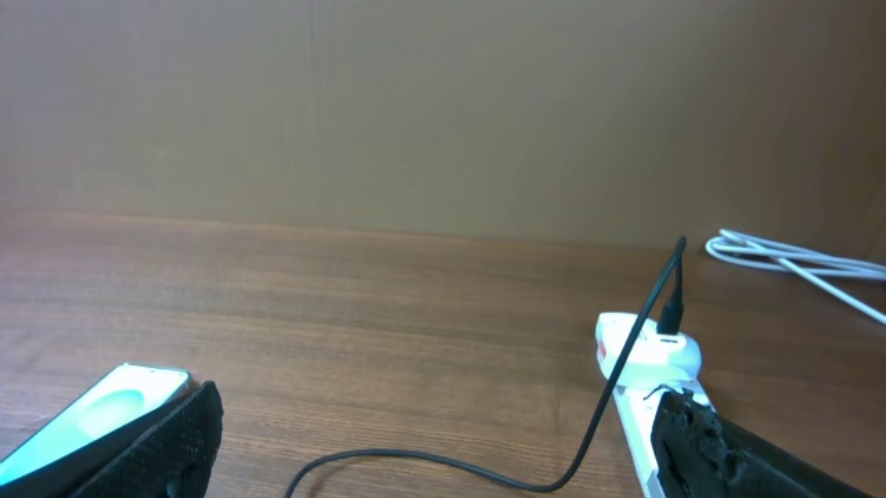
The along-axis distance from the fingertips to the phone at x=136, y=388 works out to 19.3 centimetres.
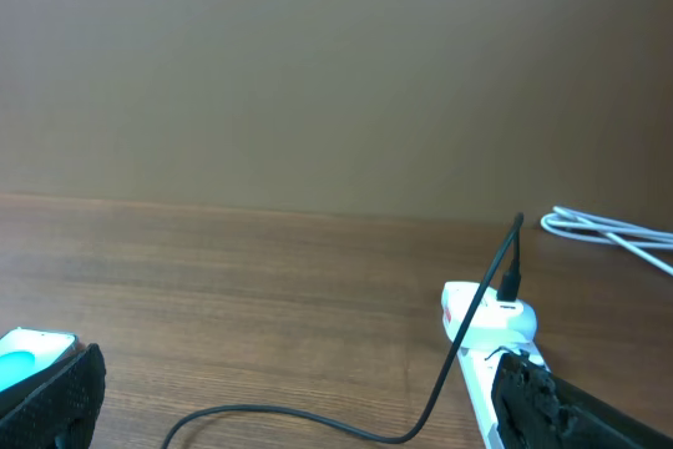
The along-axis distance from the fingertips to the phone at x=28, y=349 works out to 19.3 centimetres.
